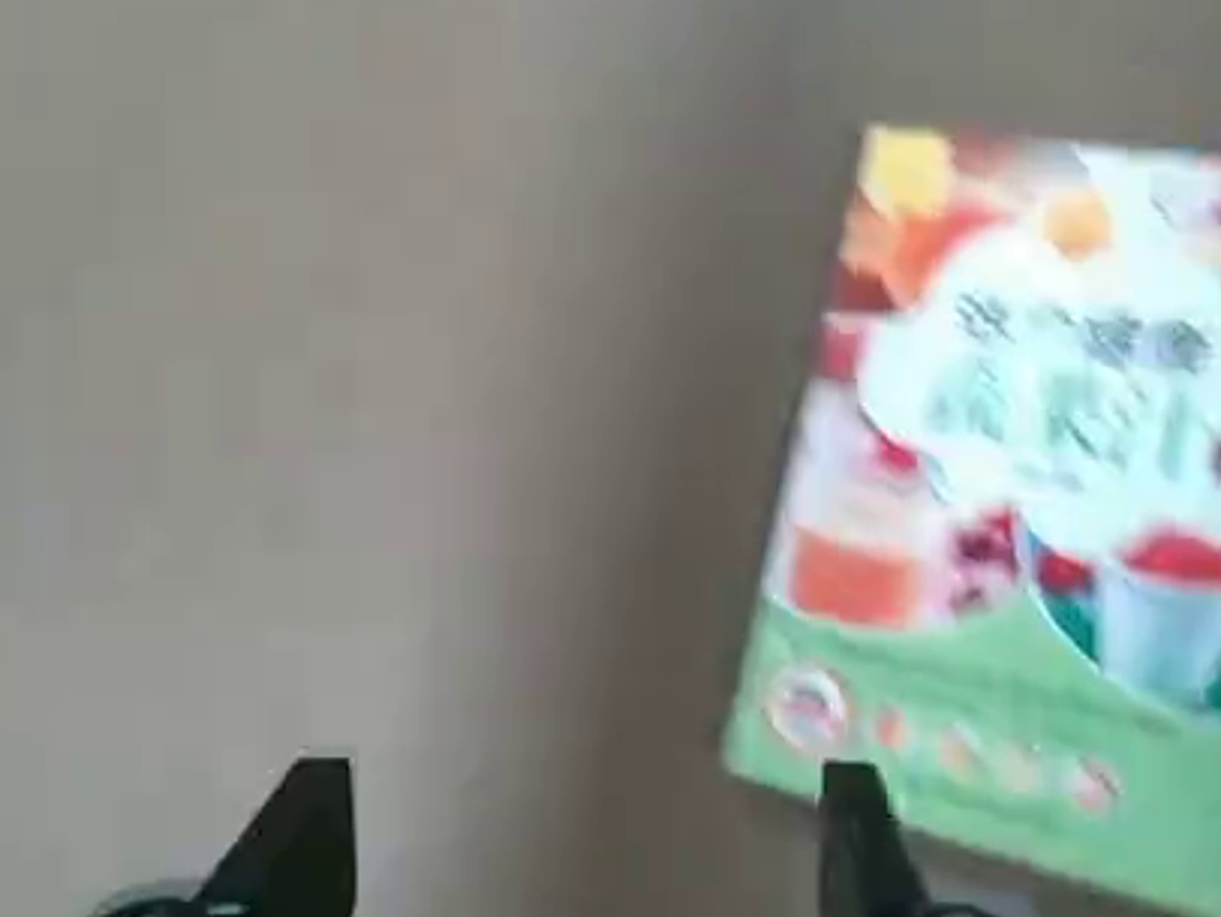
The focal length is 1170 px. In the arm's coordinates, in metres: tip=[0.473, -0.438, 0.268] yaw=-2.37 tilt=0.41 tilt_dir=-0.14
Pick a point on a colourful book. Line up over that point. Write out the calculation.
Colourful book: at (1045, 581)
Going straight down, the gripper lands at: (835, 712)
Gap right in the picture ≈ 0.071 m
Gap up in the picture ≈ 0.043 m
Picture right, in the arm's axes = (cos(yaw), sin(yaw)) = (cos(-2.37), sin(-2.37)) = (-0.717, -0.697)
Picture up, in the arm's axes = (-sin(yaw), cos(yaw)) = (0.697, -0.717)
Move = gap right × picture right + gap up × picture up = 0.071 × (-0.717, -0.697) + 0.043 × (0.697, -0.717) = (-0.021, -0.080) m
Target = tip + move = (0.473, -0.438) + (-0.021, -0.080) = (0.452, -0.518) m
Length of the move = √((-0.021)² + (-0.080)²) = 0.083 m
Lined up to begin with (within 0.02 m)? 0.083 ≥ 0.02, so no
